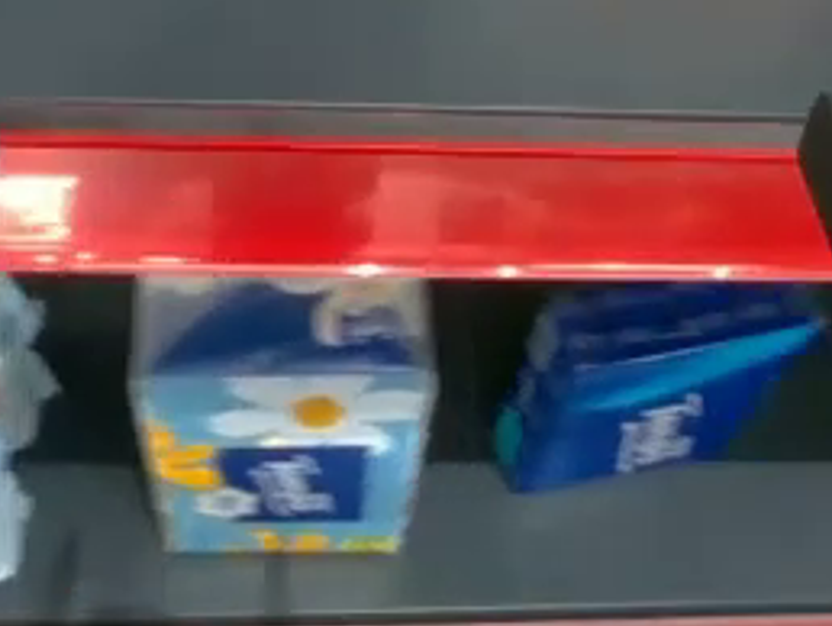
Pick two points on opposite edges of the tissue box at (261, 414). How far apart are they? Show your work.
True size ≈ 13.8 cm
Opposite edges: (137, 414), (427, 414)
Apparent size = 427 - 137 = 290 px
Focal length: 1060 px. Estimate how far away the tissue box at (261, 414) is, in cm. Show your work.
Depth = focal length · true size / apparent size = 1060 · 13.8 / 290 = 50.4 cm
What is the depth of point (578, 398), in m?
0.57
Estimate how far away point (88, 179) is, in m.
0.28
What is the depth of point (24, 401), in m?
0.64
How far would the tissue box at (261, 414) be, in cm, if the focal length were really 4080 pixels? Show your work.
Depth = focal length · true size / apparent size = 4080 · 13.8 / 290 = 194.2 cm
